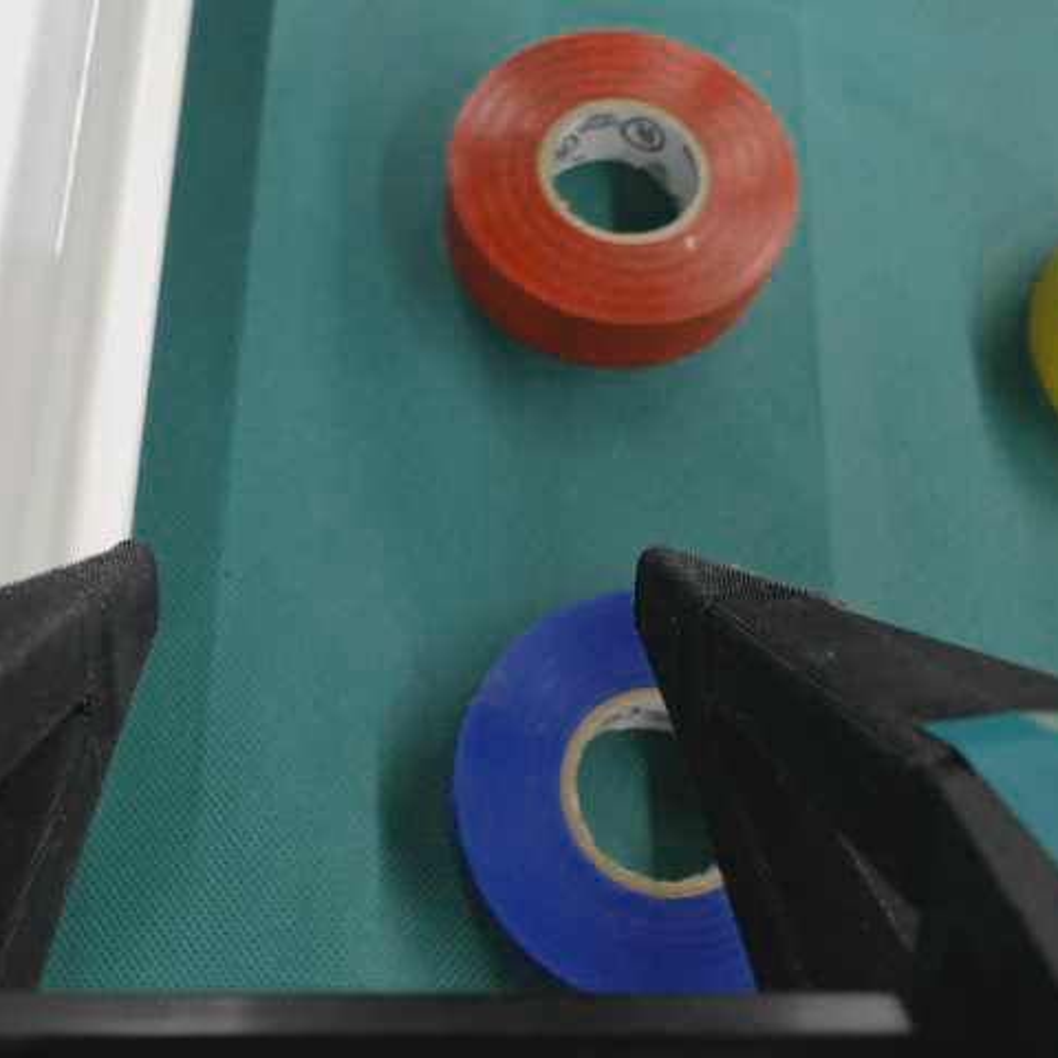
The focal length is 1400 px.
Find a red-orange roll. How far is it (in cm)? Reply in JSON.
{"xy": [591, 296], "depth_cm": 28.3}
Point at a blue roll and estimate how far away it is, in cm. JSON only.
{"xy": [611, 926], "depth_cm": 23.5}
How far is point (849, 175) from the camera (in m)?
0.320
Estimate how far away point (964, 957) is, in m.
0.088
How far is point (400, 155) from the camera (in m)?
0.316
